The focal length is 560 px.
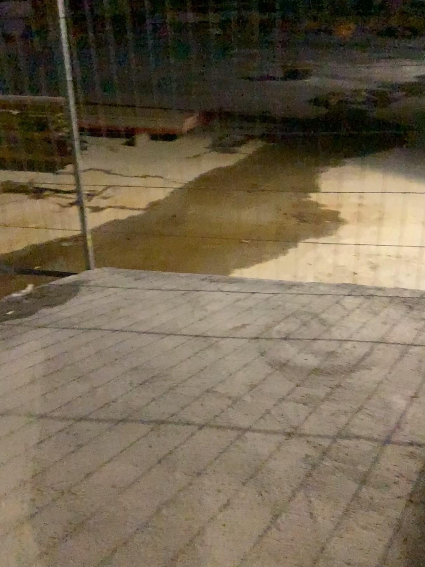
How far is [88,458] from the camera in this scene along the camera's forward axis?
1958 millimetres

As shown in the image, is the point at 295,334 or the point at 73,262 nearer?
the point at 295,334

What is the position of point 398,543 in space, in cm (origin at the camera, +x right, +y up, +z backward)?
(51, -72, -154)

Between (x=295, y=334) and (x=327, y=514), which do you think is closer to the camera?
(x=327, y=514)

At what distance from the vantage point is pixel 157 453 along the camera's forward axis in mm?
1954

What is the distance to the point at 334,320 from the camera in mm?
2653

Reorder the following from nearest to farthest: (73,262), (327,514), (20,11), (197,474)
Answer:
(327,514) → (197,474) → (20,11) → (73,262)

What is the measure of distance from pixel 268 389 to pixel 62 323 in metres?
1.19

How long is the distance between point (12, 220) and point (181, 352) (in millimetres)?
1571

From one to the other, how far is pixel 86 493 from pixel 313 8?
223 centimetres

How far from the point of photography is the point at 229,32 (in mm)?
2707

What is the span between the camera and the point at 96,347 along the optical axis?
263 centimetres

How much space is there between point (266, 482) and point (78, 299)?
1.68 m

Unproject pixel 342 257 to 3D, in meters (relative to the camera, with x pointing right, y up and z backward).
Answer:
(0.89, 0.18, -3.82)

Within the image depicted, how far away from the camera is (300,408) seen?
2105 mm

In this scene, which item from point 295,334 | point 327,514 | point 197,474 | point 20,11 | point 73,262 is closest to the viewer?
point 327,514

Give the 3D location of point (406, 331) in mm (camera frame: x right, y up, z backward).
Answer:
(870, -216, -2514)

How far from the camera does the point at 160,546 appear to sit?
1.61m

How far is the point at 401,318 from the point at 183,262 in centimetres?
176

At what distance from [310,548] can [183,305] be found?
5.18ft

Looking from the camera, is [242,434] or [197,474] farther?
[242,434]

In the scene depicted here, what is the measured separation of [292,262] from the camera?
12.6 feet

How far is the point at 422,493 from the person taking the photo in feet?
5.55
